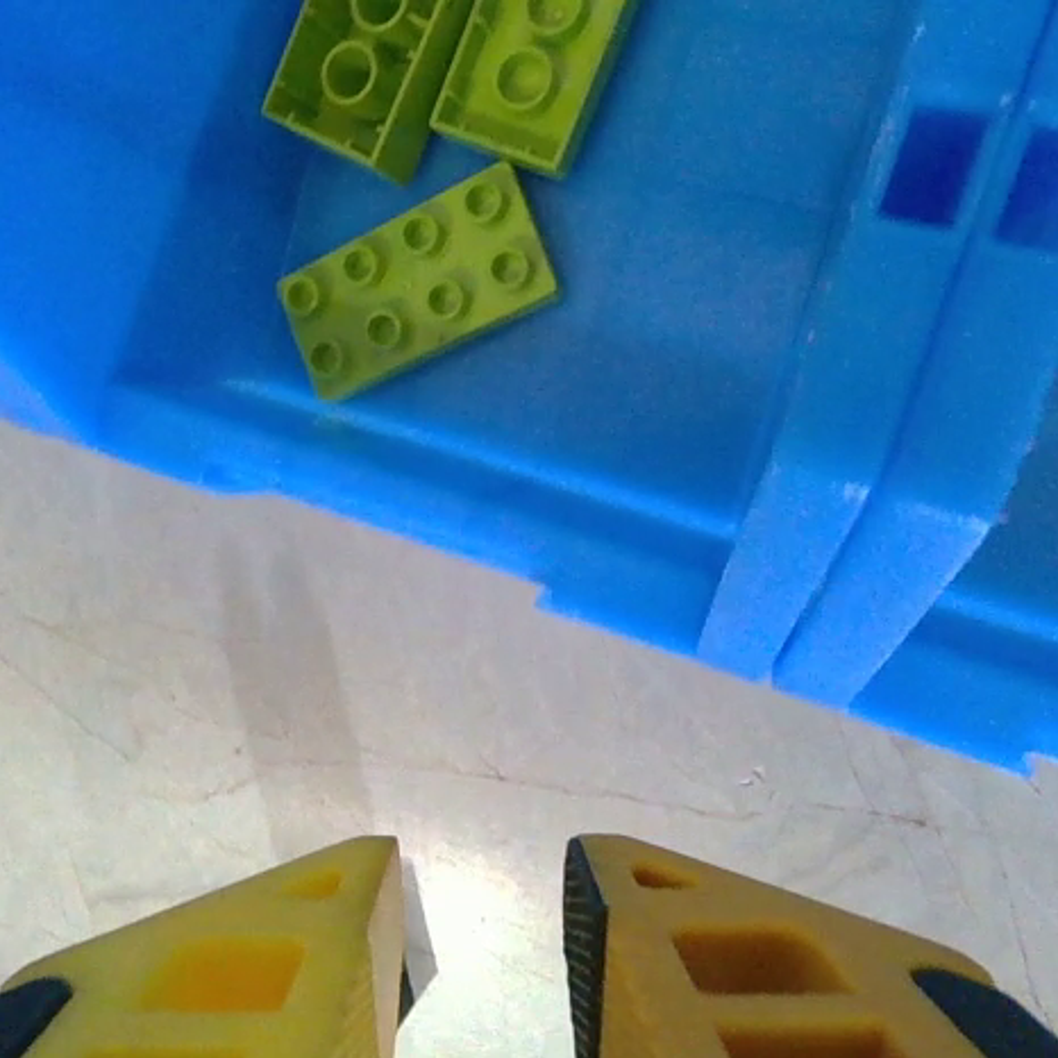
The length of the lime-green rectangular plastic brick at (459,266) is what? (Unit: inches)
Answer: 2.5
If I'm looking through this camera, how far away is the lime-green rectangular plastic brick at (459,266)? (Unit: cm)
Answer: 20.2
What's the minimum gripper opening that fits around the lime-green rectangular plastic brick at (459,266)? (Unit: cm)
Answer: 3.2
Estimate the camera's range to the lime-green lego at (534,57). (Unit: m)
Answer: 0.191
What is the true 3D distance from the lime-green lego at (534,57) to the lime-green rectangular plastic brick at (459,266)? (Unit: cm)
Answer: 4.6
